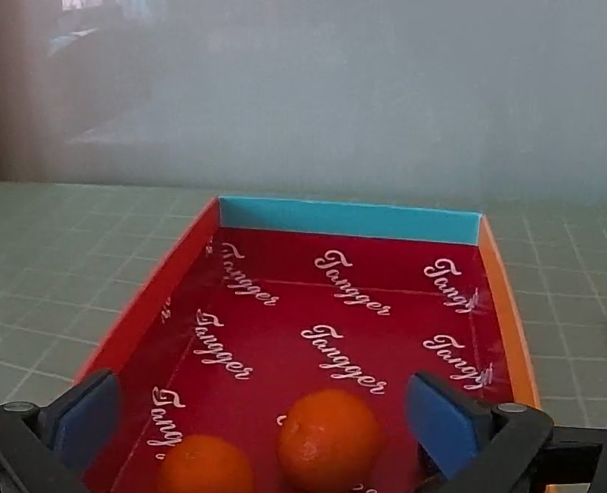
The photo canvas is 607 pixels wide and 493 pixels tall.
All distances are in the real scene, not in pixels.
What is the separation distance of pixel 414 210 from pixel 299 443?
0.171m

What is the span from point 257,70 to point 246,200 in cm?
20.1

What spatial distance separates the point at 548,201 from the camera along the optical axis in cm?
48.6

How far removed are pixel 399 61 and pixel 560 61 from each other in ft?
0.475

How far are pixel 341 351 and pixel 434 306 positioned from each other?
0.239ft

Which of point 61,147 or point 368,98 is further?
point 61,147

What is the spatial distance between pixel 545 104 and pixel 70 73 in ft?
1.537

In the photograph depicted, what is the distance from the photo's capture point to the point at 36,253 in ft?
1.301

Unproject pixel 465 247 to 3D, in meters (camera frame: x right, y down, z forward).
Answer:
(0.098, 0.001, 0.326)

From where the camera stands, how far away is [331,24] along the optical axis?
45.9 centimetres

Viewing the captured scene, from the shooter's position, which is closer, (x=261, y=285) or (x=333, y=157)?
(x=261, y=285)

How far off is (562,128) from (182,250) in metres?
0.357

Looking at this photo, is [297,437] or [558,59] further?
[558,59]

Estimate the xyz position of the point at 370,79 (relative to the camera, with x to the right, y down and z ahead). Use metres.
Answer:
(0.061, -0.147, 0.473)

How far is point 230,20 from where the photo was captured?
474 millimetres

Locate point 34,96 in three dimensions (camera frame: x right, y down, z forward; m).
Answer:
(-0.295, -0.166, 0.545)

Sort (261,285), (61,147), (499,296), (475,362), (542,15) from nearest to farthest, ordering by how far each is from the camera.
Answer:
(499,296) → (475,362) → (261,285) → (542,15) → (61,147)

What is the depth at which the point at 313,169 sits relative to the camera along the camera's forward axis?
1.707 ft

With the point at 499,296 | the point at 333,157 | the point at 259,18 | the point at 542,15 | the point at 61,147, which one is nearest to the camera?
the point at 499,296

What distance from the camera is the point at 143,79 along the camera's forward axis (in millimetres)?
515

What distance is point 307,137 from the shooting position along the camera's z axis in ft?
1.669

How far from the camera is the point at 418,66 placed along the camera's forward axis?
18.09 inches

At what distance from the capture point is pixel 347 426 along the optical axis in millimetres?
199
